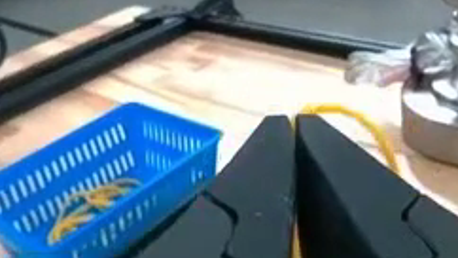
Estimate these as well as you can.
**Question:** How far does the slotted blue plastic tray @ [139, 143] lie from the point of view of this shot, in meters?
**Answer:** About 0.510 m from the camera.

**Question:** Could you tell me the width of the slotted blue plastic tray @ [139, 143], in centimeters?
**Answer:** About 15.9 cm across.

